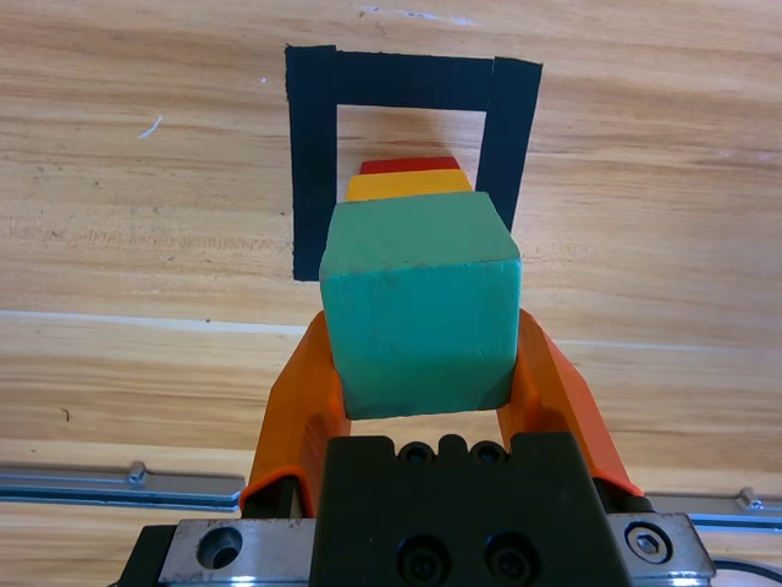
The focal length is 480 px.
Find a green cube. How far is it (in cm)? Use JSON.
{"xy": [422, 306], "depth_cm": 10.0}
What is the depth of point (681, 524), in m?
0.074
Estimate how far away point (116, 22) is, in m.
0.184
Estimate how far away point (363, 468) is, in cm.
7.5
